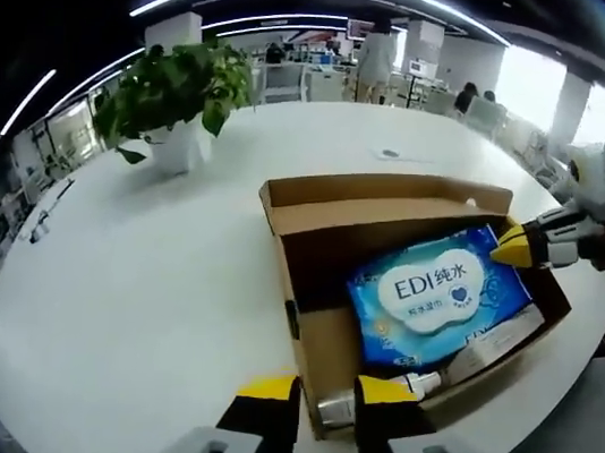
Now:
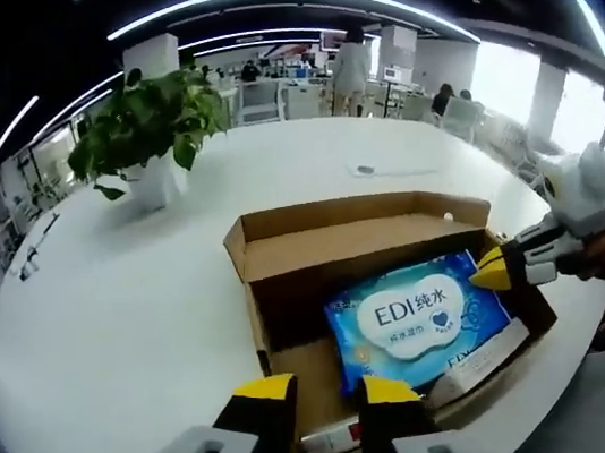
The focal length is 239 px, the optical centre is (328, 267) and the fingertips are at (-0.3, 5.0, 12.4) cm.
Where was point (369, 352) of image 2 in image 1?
[388, 324]
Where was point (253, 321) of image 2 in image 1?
[283, 274]
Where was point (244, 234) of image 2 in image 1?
[270, 199]
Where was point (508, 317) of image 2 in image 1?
[528, 296]
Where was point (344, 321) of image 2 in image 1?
[365, 294]
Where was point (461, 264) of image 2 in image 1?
[483, 239]
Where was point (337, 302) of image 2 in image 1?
[358, 276]
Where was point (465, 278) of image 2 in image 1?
[486, 253]
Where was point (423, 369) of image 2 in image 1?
[440, 344]
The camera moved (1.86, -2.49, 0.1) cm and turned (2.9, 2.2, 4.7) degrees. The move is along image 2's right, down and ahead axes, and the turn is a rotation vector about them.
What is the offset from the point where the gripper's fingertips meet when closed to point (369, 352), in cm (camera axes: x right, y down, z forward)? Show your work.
Match in image 1: (388, 324)
Lens distortion: too large to triangulate
Estimated depth: about 19.9 cm
Right of the camera: about 3.6 cm
Down from the camera: about 7.5 cm
From the fingertips = (right, down, depth) - fingertips = (3.6, 7.5, 19.9) - (-0.3, 5.0, 12.4) = (3.9, 2.5, 7.5) cm
Would the fingertips close on that exact spot? no
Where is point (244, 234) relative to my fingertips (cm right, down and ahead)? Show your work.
Match in image 1: (270, 199)
Lens distortion: too large to triangulate
Estimated depth: about 31.6 cm
Right of the camera: about -11.8 cm
Down from the camera: about -4.5 cm
From the fingertips = (right, down, depth) - fingertips = (-11.8, -4.5, 31.6) - (-0.3, 5.0, 12.4) = (-11.5, -9.5, 19.2) cm
Would the fingertips close on that exact spot? no
